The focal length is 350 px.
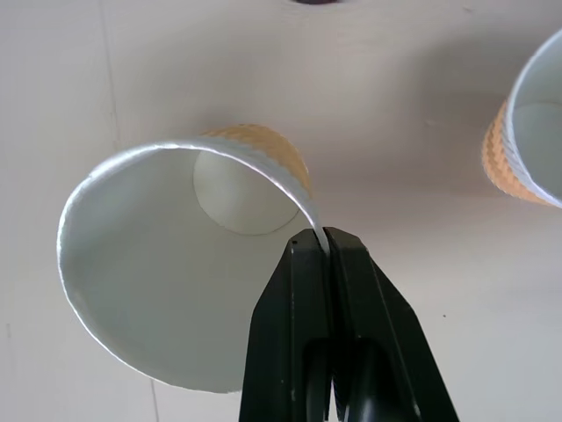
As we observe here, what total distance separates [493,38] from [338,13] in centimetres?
9.5

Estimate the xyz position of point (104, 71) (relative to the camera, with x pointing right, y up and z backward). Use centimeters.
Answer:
(-14.4, 11.5, -27.8)

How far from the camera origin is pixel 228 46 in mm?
248

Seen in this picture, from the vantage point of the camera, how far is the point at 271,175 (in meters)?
0.086

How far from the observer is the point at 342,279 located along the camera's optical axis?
0.229ft

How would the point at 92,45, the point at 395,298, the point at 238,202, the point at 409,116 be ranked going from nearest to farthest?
the point at 395,298 → the point at 238,202 → the point at 409,116 → the point at 92,45

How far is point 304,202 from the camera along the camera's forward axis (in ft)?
0.282

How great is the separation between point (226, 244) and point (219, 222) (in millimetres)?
14

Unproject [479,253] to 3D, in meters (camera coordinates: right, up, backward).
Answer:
(0.122, -0.025, -0.212)

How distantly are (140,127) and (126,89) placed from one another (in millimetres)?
33

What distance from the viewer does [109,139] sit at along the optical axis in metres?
0.282

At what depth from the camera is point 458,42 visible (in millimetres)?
208

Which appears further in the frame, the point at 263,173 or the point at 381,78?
the point at 381,78

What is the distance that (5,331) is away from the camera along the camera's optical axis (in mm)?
340

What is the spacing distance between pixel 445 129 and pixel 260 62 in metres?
0.132

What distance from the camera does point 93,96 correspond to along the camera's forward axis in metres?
0.283

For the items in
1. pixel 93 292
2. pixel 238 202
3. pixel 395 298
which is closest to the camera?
pixel 395 298

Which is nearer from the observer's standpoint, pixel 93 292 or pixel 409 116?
pixel 93 292

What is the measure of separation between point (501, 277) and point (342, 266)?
186 mm

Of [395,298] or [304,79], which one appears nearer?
[395,298]

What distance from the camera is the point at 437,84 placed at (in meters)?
0.213

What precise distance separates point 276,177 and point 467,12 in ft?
0.653

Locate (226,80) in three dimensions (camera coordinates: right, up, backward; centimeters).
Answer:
(-3.9, 9.6, -25.0)
